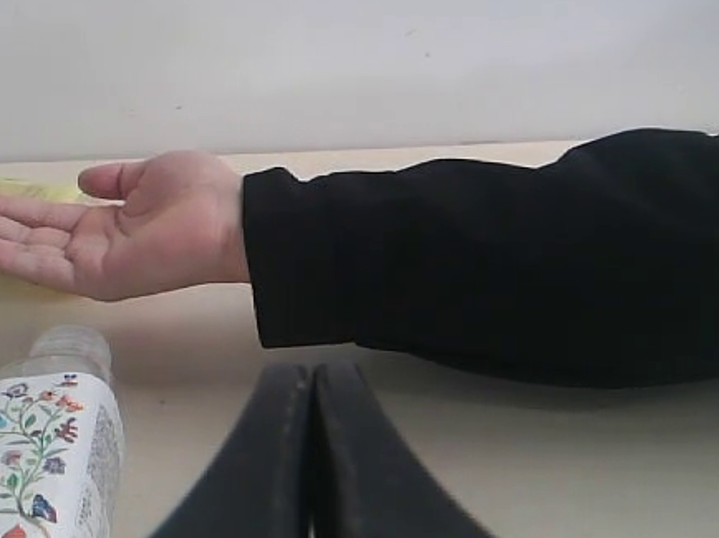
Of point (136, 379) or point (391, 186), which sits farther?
point (136, 379)

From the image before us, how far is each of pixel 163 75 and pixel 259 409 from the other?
611 millimetres

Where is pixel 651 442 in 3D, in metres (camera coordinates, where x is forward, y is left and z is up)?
(0.409, -0.137, -0.081)

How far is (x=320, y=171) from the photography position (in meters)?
0.669

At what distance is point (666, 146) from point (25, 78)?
0.521 m

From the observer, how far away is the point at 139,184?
1.306ft

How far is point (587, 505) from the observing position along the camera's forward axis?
1.239 ft

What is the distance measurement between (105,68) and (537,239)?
0.450m

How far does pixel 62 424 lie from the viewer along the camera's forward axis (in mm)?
324

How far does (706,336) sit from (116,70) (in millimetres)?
500

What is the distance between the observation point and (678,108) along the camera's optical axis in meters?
0.702

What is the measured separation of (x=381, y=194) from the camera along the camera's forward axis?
14.32 inches

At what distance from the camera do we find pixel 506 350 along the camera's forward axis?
36.7 cm

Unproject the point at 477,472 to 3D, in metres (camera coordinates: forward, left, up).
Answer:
(0.392, -0.054, -0.093)

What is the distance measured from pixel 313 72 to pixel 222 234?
1.089 ft

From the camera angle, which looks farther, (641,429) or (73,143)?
(73,143)

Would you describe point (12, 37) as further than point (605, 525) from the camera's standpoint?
Yes

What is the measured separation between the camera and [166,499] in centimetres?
37.7

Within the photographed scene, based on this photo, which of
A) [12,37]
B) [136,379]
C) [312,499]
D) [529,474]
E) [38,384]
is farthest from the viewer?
[12,37]

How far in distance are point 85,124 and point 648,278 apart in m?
0.509

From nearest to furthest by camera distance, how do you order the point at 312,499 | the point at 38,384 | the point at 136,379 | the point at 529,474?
the point at 312,499, the point at 38,384, the point at 529,474, the point at 136,379

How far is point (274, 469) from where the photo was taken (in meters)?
0.088

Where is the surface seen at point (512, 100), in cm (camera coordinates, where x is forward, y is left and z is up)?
(69.2, -12.9, 14.3)
